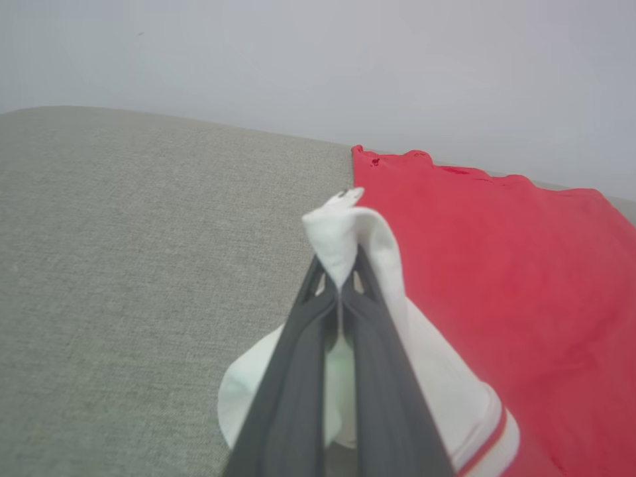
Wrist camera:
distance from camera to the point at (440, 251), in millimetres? 262
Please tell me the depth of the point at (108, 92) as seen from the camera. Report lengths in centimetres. 56.7
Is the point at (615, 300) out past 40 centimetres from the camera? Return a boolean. false
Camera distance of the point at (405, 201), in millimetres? 312
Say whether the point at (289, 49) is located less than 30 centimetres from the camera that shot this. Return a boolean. false
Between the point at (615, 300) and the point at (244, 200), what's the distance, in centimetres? 32.6
